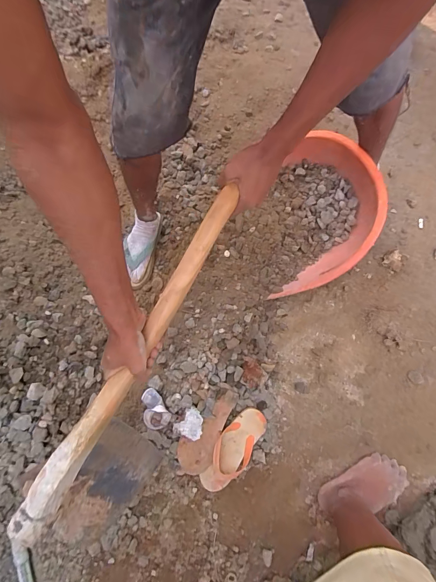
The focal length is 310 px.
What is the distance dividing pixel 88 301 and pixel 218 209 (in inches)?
21.69

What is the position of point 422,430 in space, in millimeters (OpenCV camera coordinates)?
(536, 365, 833)

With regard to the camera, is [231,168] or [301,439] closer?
[231,168]

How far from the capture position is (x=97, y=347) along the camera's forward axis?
829mm

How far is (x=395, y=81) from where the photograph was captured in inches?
23.76

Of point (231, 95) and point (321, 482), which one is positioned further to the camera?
point (231, 95)

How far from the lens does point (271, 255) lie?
36.92 inches

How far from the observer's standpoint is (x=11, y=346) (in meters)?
0.78

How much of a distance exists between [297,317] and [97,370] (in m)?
0.57

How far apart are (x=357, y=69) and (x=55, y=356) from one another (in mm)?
848

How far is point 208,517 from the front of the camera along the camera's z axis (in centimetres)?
79.7

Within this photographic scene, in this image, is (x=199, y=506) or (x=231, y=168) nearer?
(x=231, y=168)

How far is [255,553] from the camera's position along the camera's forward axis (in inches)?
30.36

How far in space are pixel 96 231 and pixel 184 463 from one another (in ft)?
2.25

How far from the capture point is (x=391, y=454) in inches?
31.93

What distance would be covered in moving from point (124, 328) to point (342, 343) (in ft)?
2.28

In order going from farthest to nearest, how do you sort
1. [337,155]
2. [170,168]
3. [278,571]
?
[170,168] → [337,155] → [278,571]

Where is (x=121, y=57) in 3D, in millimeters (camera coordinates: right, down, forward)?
(-148, -359, 480)

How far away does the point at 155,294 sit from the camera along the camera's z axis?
0.89 meters

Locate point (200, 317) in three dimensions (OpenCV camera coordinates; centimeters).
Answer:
(-5.0, 7.5, 89.1)

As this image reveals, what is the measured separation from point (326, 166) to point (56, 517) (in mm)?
1042

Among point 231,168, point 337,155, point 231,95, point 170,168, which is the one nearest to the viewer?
point 231,168

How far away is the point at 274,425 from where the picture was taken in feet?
2.79
